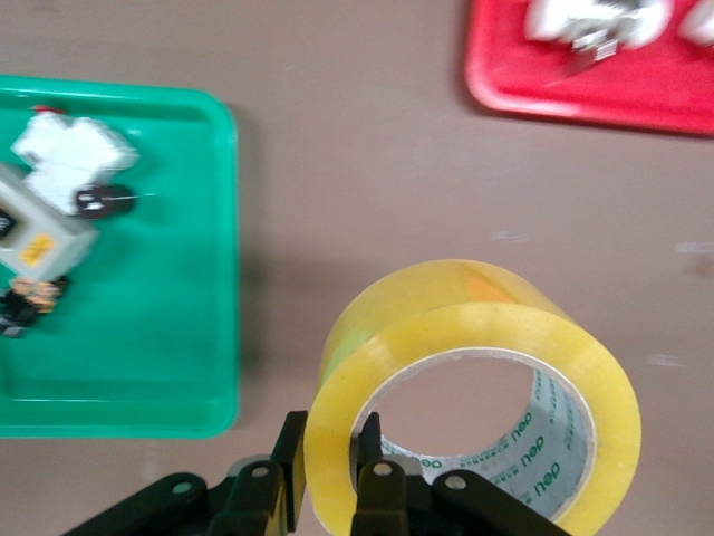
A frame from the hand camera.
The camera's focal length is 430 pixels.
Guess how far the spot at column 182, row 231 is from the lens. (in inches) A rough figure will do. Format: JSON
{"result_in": 17}
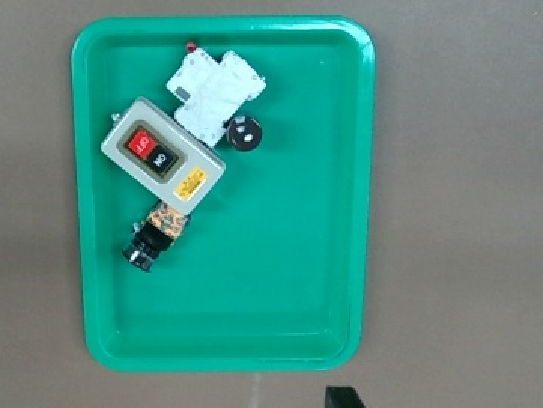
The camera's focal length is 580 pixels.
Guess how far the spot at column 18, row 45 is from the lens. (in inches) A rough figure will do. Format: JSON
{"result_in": 20}
